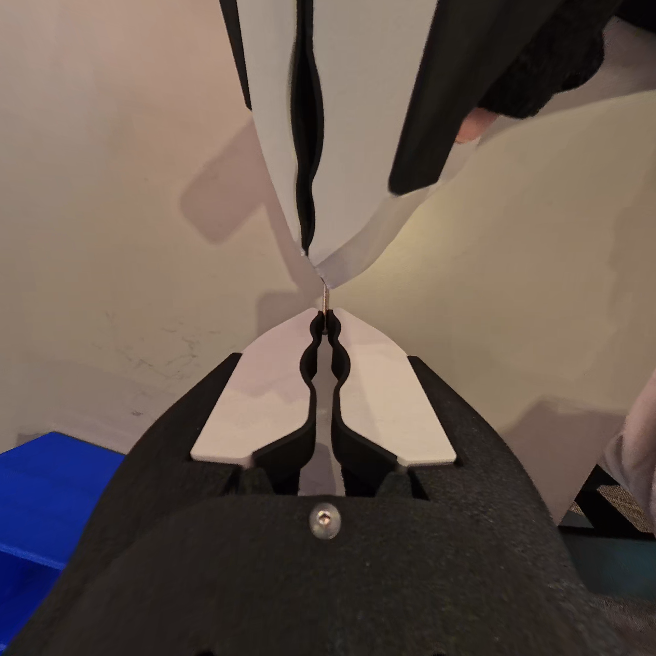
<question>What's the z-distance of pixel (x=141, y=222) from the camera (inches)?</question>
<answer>~8.9 inches</answer>
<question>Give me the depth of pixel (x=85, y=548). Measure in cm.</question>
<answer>~4.9 centimeters</answer>
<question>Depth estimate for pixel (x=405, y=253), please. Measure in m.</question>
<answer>~0.219 meters</answer>
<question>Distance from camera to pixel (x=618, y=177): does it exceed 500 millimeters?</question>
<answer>No</answer>
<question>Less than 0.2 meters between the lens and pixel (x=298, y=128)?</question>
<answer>Yes</answer>
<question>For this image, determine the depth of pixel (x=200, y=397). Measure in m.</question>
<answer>~0.078 meters</answer>
